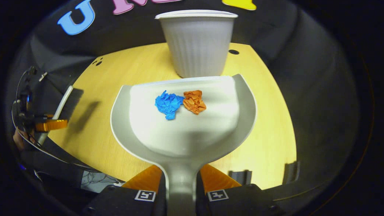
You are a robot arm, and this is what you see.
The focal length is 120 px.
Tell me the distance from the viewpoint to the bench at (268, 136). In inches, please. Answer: Around 8.6 in
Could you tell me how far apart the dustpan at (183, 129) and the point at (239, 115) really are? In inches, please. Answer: Around 3.3 in
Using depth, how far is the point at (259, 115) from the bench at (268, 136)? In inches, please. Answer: Around 2.4 in
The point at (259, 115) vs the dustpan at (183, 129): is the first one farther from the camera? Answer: Yes
